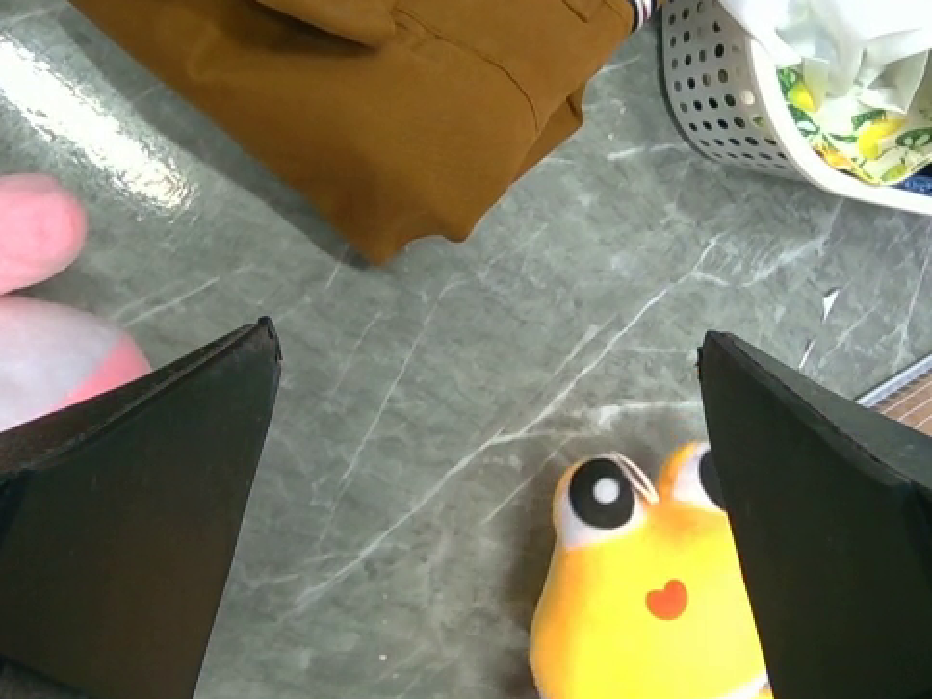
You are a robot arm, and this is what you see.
For the next grasp on the brown cloth at <411, 56>, shift left or shift right?
(A) right (B) left
Answer: B
State the distance between the gripper fingertips and the plush at <642, 624>.
(A) 19 centimeters (B) 10 centimeters
Answer: A
What is the depth value of the basket at <723, 91>?
(A) 193 centimeters (B) 109 centimeters (C) 62 centimeters (D) 35 centimeters
Answer: D
